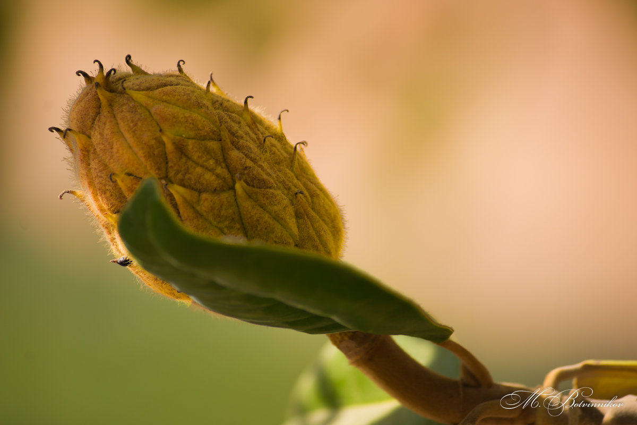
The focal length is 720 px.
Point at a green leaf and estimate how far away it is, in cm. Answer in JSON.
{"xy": [265, 278], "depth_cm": 13.3}
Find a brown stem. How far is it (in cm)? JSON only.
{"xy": [469, 365], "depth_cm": 18.4}
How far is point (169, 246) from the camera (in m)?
0.125
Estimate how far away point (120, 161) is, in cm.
15.1
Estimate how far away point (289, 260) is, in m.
0.131
